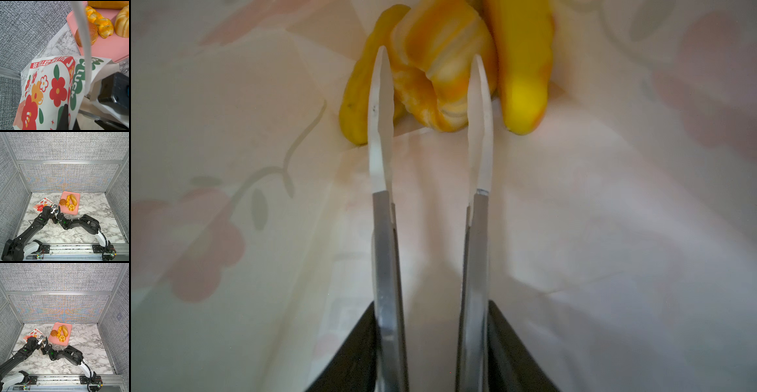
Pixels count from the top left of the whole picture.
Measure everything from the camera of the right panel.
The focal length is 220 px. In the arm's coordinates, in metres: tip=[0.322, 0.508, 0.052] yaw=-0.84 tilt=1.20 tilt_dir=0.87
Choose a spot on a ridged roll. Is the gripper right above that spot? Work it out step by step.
Ridged roll: pixel (422, 98)
Going straight down, the gripper lands at: (453, 328)
Error right in the picture ~ -0.003 m
Error up in the picture ~ 0.146 m
Picture right, in the arm's axes = (cos(yaw), sin(yaw)) = (cos(-0.84), sin(-0.84)) = (0.667, -0.745)
Picture up, in the arm's axes = (-sin(yaw), cos(yaw)) = (0.745, 0.667)
Move = error right * picture right + error up * picture up = -0.003 * (0.667, -0.745) + 0.146 * (0.745, 0.667) = (0.107, 0.100) m
Target = tip + move = (0.322, 0.508) + (0.107, 0.100) = (0.429, 0.608) m
Length of the move = sqrt(0.107**2 + 0.100**2) = 0.146 m
Lined up (within 0.02 m)? 0.146 >= 0.02, so no
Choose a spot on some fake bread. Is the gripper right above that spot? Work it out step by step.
Fake bread: pixel (457, 59)
Going straight down, the gripper lands at: (453, 328)
Error right in the picture ~ 0.032 m
Error up in the picture ~ 0.136 m
Picture right, in the arm's axes = (cos(yaw), sin(yaw)) = (cos(-0.84), sin(-0.84)) = (0.667, -0.745)
Picture up, in the arm's axes = (-sin(yaw), cos(yaw)) = (0.745, 0.667)
Move = error right * picture right + error up * picture up = 0.032 * (0.667, -0.745) + 0.136 * (0.745, 0.667) = (0.123, 0.067) m
Target = tip + move = (0.322, 0.508) + (0.123, 0.067) = (0.445, 0.575) m
Length of the move = sqrt(0.123**2 + 0.067**2) = 0.140 m
Lined up (within 0.02 m)? 0.140 >= 0.02, so no
